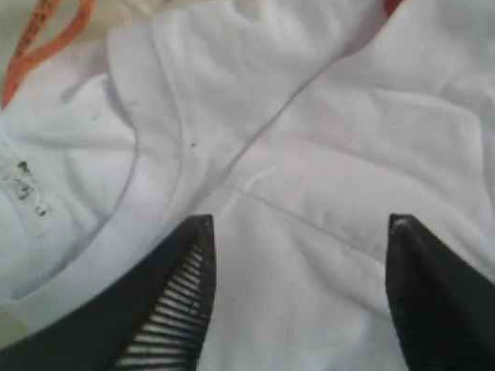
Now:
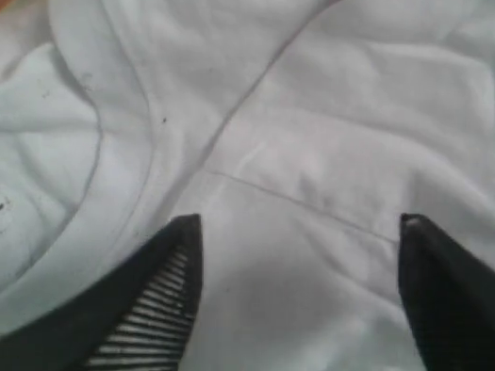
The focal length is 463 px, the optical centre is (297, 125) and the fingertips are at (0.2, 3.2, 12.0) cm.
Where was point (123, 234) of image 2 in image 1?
[147, 243]
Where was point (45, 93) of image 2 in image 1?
[95, 116]
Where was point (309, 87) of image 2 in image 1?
[320, 122]
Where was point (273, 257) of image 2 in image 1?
[278, 269]
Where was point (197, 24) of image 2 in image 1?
[231, 65]
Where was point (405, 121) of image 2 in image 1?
[403, 158]
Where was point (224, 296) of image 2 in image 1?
[231, 305]
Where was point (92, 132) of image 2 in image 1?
[130, 152]
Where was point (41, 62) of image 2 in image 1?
[95, 90]
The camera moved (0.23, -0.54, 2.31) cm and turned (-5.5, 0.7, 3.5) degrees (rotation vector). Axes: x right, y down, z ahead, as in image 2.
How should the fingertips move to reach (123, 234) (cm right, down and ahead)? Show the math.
Match in image 1: (147, 243)
Lens distortion: small
With the camera's turn undone = (147, 243) rotated by (5.5, -0.7, -3.5) degrees = (150, 206)
Shift in y = 206 - 234 = -28 px
Pixels from centre = 206 - 125 = 81 px
Depth = (focal length * move down - pixels from centre * move ahead) / shift = (463 * (-0.54) - 81 * 2.31) / (-28) = (-250.02 - 187.11) / (-28) = -437.13 / (-28) = 15.6 cm
Right of the camera = (x - centre x) * depth / focal length = (123 - 297) * 15.6 / 463 = -5.9 cm
Down from the camera = (y - centre y) * depth / focal length = (234 - 125) * 15.6 / 463 = 3.7 cm
Offset = (right, down, depth) - fingertips = (-5.9, 3.7, 15.6) - (0.2, 3.2, 12.0) = (-6.1, 0.5, 3.6) cm
If I closed now, would that point be between the fingertips? no
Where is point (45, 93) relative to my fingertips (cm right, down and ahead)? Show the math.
Match in image 1: (95, 116)
Lens distortion: small
With the camera's turn undone = (95, 116) rotated by (5.5, -0.7, -3.5) degrees = (86, 84)
Shift in x = 86 - 45 = 41 px
Pixels from centre = 86 - 297 = -211 px
Depth = (focal length * move right - pixels from centre * move ahead) / shift = (463 * 0.23 - (-211) * 2.31) / 41 = (106.49 - (-487.41)) / 41 = 593.9 / 41 = 14.5 cm
Right of the camera = (x - centre x) * depth / focal length = (45 - 297) * 14.5 / 463 = -7.9 cm
Down from the camera = (y - centre y) * depth / focal length = (93 - 125) * 14.5 / 463 = -1.0 cm
Offset = (right, down, depth) - fingertips = (-7.9, -1.0, 14.5) - (0.2, 3.2, 12.0) = (-8.1, -4.2, 2.5) cm
If I closed now, would that point be between the fingertips? no
